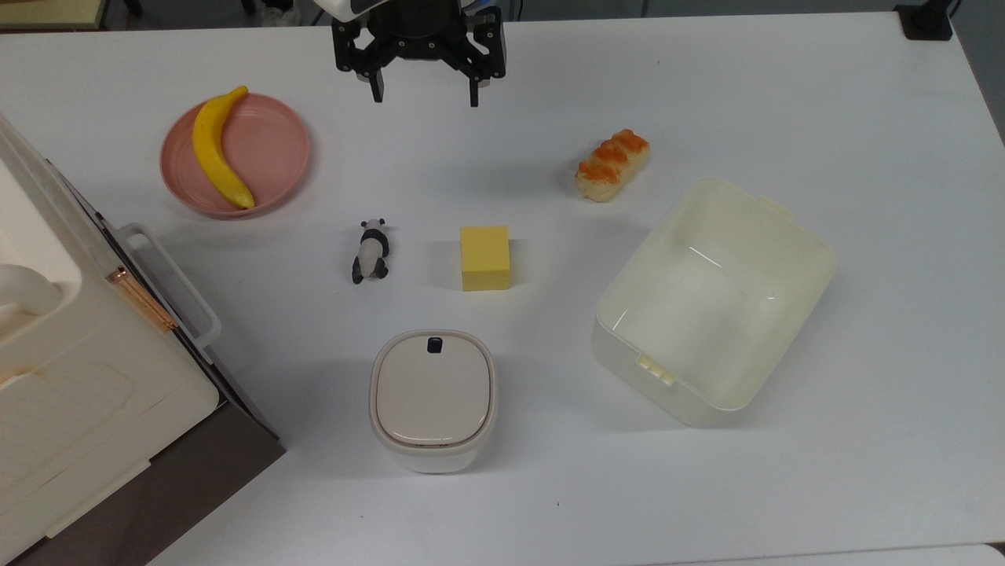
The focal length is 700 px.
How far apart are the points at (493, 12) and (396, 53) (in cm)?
9.1
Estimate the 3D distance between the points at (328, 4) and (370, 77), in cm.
16.7
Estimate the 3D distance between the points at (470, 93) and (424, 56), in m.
0.060
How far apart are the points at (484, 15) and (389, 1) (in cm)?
9.5
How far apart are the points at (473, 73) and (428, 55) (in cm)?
4.4
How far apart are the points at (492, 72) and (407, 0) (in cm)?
12.2
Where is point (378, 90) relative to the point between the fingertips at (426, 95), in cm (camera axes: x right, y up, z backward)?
-4.4, 0.0, 1.5
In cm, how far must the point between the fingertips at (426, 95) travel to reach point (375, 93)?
4.9
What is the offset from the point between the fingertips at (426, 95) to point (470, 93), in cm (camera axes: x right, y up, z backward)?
4.4, -0.4, 2.3
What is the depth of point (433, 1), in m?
0.536
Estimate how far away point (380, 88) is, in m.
0.672
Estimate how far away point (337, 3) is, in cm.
47.8
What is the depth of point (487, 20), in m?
0.588
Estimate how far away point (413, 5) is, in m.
0.533
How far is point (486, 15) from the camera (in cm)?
59.0
